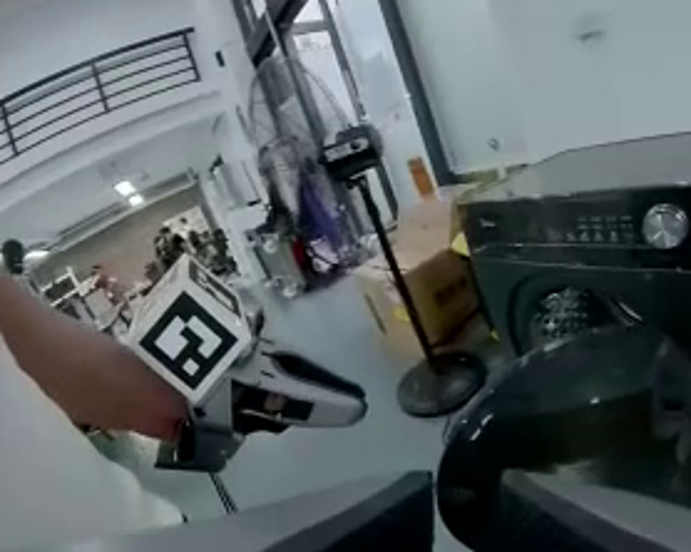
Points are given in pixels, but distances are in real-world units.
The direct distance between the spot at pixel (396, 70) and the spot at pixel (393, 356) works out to 1.8 metres.
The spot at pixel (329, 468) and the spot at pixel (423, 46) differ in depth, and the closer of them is the spot at pixel (329, 468).
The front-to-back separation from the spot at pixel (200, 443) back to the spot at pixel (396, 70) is 2.0 metres.
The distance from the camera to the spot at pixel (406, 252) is 1.9 metres.
